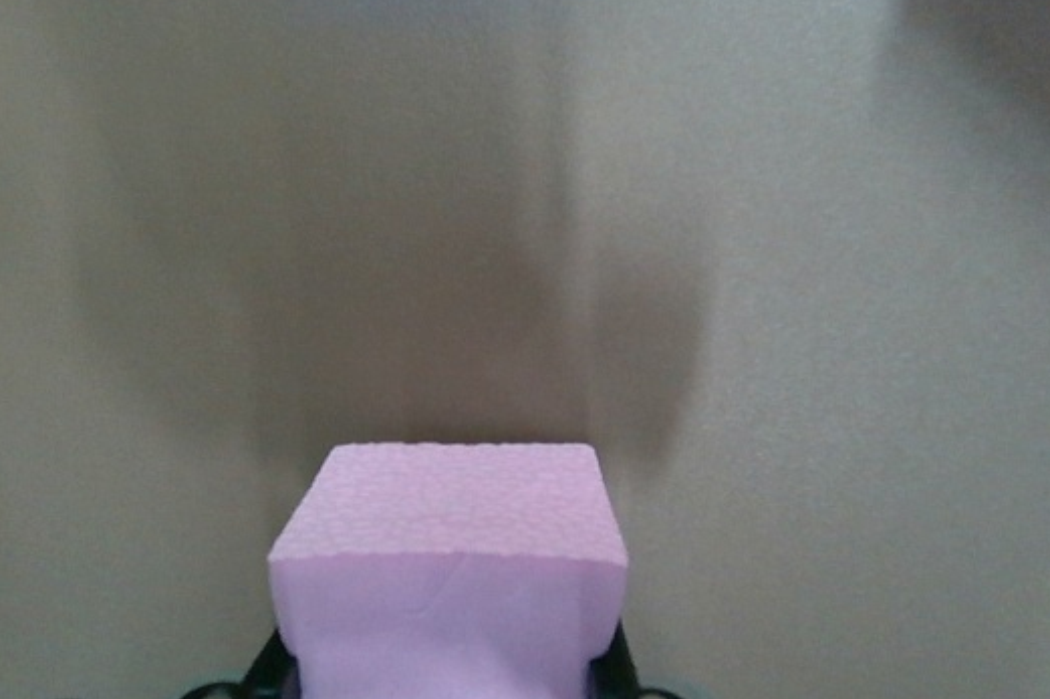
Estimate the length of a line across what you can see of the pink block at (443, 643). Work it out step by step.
True size ≈ 5.4 cm
Edge pixels: (287, 643), (607, 643)
Apparent size = 607 - 287 = 320 px
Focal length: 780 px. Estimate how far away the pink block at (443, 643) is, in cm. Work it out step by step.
Distance from the camera = focal length × true size / apparent size = 780 × 5.4 / 320 = 13.2 cm
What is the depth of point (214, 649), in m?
0.21
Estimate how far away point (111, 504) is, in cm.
20.3
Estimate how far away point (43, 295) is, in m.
0.19
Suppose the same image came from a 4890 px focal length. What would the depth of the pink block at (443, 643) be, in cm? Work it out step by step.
Distance from the camera = focal length × true size / apparent size = 4890 × 5.4 / 320 = 82.5 cm
